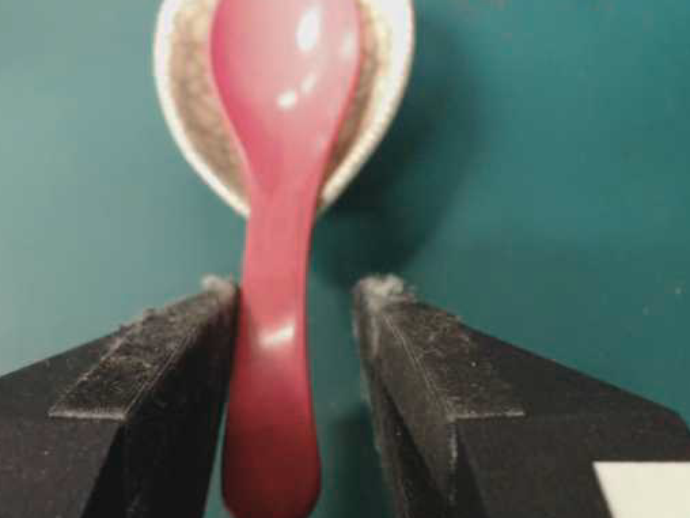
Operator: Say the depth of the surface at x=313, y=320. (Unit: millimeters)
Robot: 207 mm or so.
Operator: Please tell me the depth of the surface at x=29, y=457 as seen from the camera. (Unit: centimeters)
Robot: It's about 7.7 cm away.
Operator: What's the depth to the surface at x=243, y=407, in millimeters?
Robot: Depth: 143 mm.
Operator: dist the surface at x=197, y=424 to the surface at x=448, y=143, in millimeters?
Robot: roughly 125 mm
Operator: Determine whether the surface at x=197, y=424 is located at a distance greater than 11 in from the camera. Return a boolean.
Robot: false
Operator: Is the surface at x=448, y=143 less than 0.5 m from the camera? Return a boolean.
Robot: true
